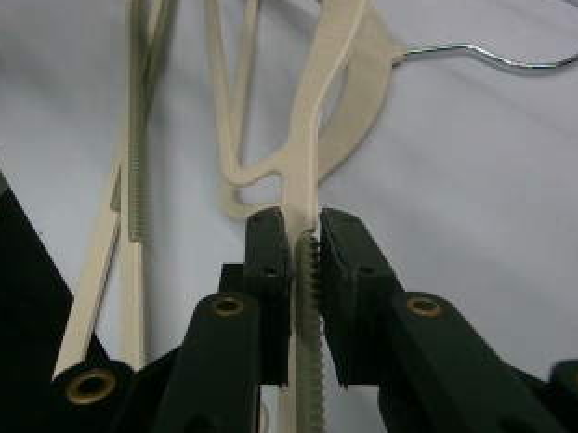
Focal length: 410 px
- nearer the camera? the spot at pixel (x=45, y=86) or the spot at pixel (x=307, y=225)
- The spot at pixel (x=307, y=225).
- If I'm looking through this camera, how far away is the spot at pixel (x=361, y=97)?
- About 17.4 centimetres.
- So how far away from us is the spot at pixel (x=350, y=413) in this picture?
- About 12.6 centimetres.
- Which of the spot at pixel (x=255, y=30) and the spot at pixel (x=69, y=279) is at the greater distance from the camera?
- The spot at pixel (x=255, y=30).
- How far away from the viewer does the spot at pixel (x=173, y=26) sit?
- About 21.8 centimetres.
